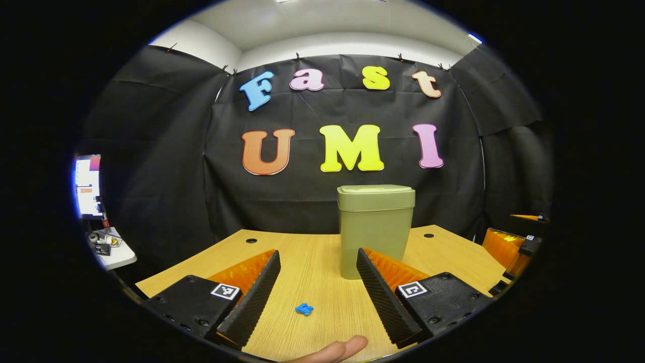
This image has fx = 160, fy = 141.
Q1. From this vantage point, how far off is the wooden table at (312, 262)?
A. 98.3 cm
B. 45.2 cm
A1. B

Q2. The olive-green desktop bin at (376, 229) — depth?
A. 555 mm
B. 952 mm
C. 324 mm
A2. C

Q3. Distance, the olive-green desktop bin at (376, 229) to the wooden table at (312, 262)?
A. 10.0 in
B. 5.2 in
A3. A

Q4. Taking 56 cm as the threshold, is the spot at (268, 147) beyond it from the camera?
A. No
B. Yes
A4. B

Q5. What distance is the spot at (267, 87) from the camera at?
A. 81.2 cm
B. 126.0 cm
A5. A

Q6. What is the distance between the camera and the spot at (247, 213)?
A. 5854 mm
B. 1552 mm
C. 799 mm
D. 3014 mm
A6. C

